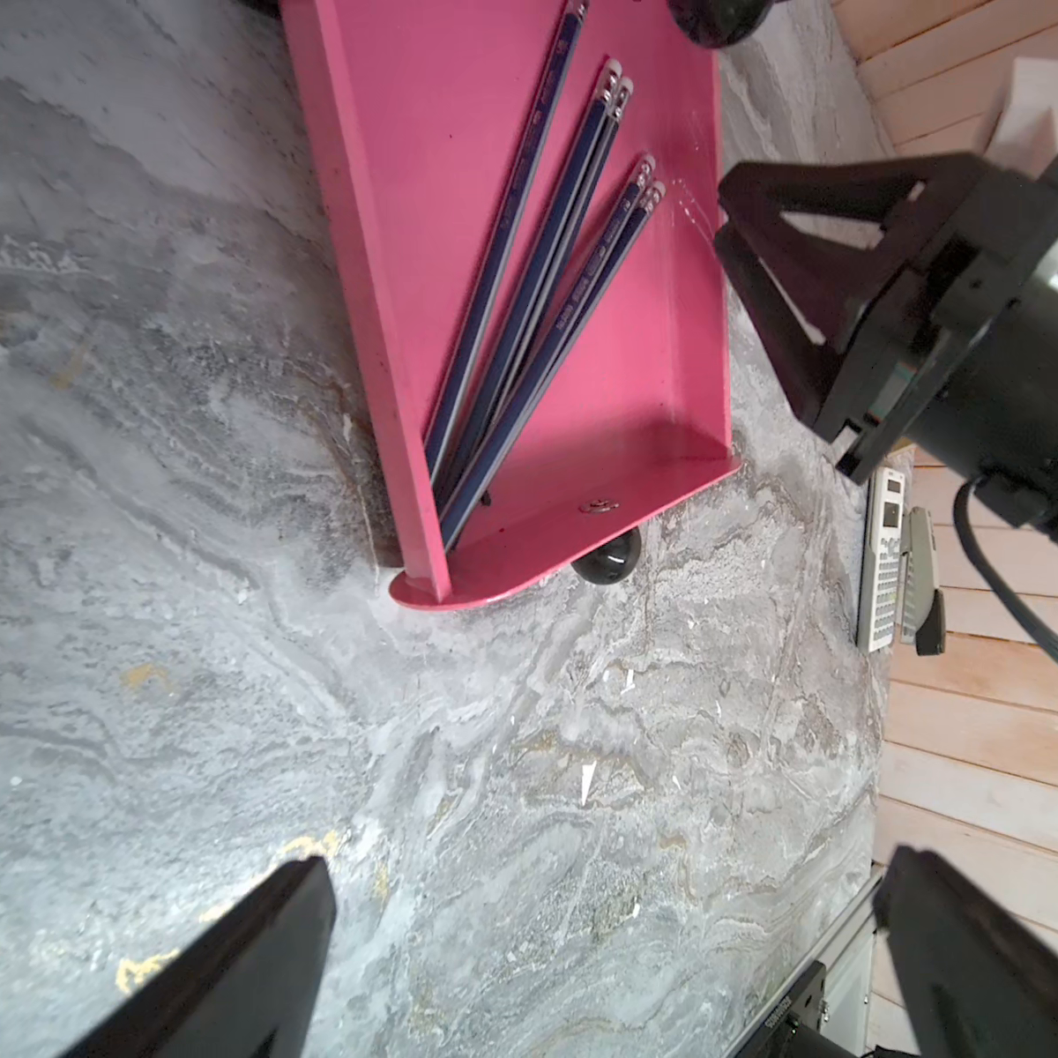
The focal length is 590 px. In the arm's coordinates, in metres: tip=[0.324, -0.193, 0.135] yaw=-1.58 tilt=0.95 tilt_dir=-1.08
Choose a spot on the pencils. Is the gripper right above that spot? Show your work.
Pencils: pixel (528, 297)
Spot straight below the gripper: (284, 707)
Error right in the picture ≈ 0.079 m
Error up in the picture ≈ 0.123 m
Picture right, in the arm's axes = (cos(yaw), sin(yaw)) = (cos(-1.58), sin(-1.58)) = (-0.009, -1.000)
Picture up, in the arm's axes = (-sin(yaw), cos(yaw)) = (1.000, -0.009)
Move = error right × picture right + error up × picture up = 0.079 × (-0.009, -1.000) + 0.123 × (1.000, -0.009) = (0.122, -0.080) m
New position = tip + move = (0.324, -0.193) + (0.122, -0.080) = (0.446, -0.273) m
Distance to move = √(0.122² + (-0.080)²) = 0.146 m
Lined up (within 0.02 m)? 0.146 ≥ 0.02, so no
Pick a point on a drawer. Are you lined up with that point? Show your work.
Drawer: pixel (656, 368)
Spot straight below the gripper: (284, 707)
Error right in the picture ≈ 0.159 m
Error up in the picture ≈ 0.111 m
Picture right, in the arm's axes = (cos(yaw), sin(yaw)) = (cos(-1.58), sin(-1.58)) = (-0.009, -1.000)
Picture up, in the arm's axes = (-sin(yaw), cos(yaw)) = (1.000, -0.009)
Move = error right × picture right + error up × picture up = 0.159 × (-0.009, -1.000) + 0.111 × (1.000, -0.009) = (0.110, -0.160) m
New position = tip + move = (0.324, -0.193) + (0.110, -0.160) = (0.434, -0.353) m
Distance to move = √(0.110² + (-0.160)²) = 0.194 m
Lined up (within 0.02 m)? 0.194 ≥ 0.02, so no
